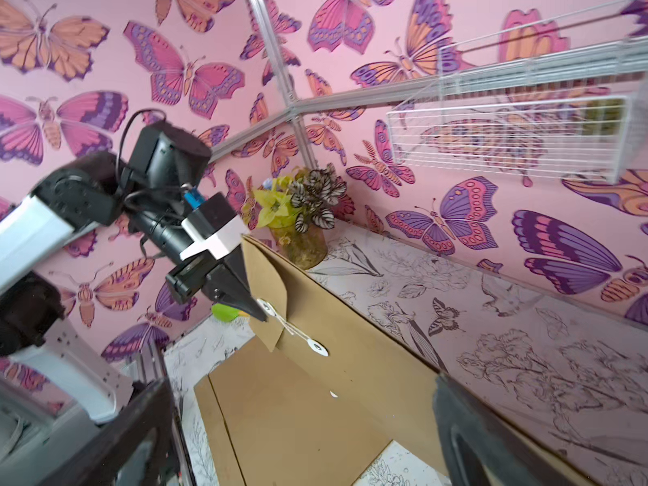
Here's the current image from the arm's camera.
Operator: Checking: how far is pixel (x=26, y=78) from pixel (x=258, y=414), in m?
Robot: It comes to 0.808 m.
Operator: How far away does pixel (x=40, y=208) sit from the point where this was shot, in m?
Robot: About 0.267 m.
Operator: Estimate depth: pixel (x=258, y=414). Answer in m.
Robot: That's 0.551 m.
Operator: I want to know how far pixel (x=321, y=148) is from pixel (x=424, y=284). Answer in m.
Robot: Estimated: 0.523 m.
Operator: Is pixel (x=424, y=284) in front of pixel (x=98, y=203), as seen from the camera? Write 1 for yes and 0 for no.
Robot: 0
